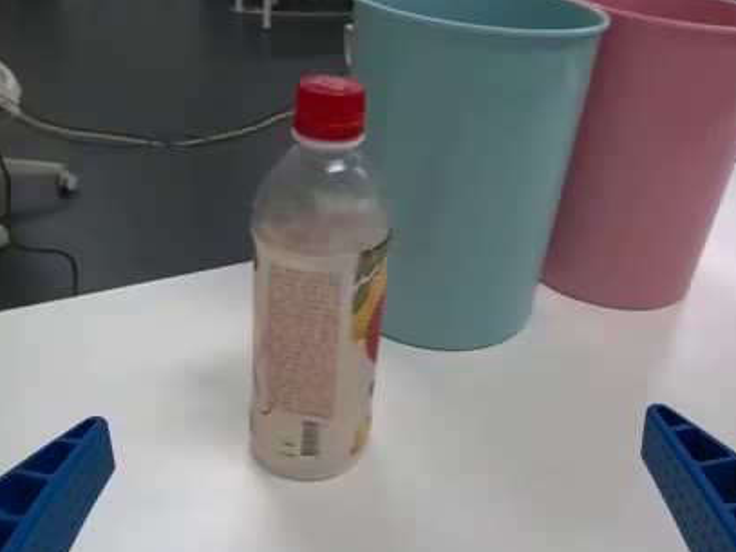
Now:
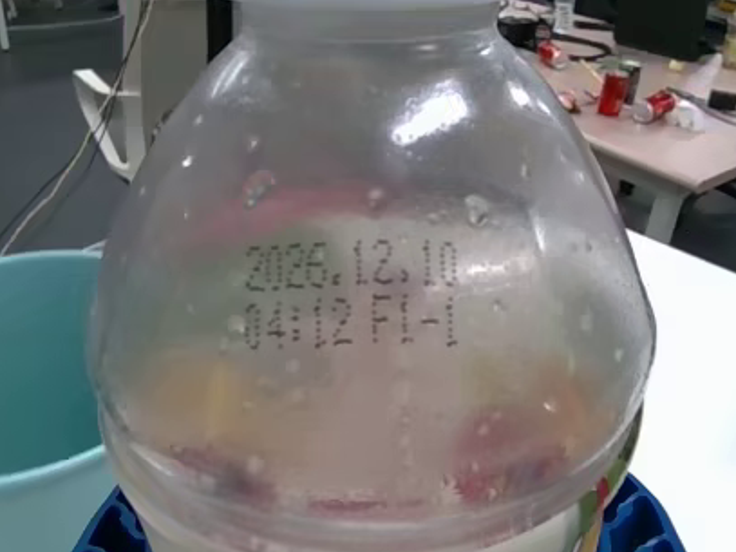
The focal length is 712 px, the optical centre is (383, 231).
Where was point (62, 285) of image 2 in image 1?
[478, 1]
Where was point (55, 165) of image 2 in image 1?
hidden
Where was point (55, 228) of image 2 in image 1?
hidden
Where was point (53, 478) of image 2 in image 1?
[531, 33]
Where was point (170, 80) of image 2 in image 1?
hidden
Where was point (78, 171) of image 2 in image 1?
hidden
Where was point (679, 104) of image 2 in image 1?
out of view
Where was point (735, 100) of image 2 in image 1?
out of view
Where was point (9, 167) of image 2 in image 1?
[265, 119]
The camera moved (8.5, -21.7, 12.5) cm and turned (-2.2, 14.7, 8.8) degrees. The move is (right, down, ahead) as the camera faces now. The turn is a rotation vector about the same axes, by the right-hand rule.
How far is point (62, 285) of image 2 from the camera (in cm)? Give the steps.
In image 1: (478, 1)
Lens distortion: small
With the camera's turn undone = (478, 1) rotated by (2.2, -14.7, -8.8) degrees = (256, -29)
Parallax in y = -29 - 285 = -314 px
Pixels from centre = -29 - 231 = -260 px
Depth = (focal length · move down - pixels from centre · move ahead) / parallax = (712 · (-21.7) - (-260) · 12.5) / (-314) = (-15450.4 - (-3250)) / (-314) = -12200.4 / (-314) = 38.9 cm
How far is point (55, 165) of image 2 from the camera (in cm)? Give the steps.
In image 1: hidden, so can't triangulate
Estimated depth ≈ 288.3 cm
